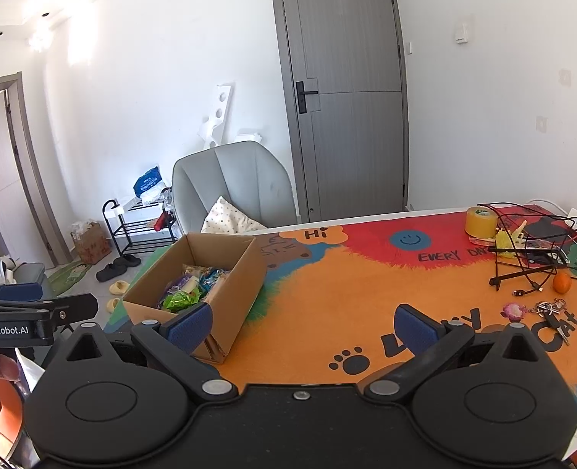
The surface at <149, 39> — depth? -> ~158 cm.
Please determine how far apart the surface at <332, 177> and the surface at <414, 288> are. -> ~172 cm.
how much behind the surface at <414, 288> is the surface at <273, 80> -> ~131 cm.
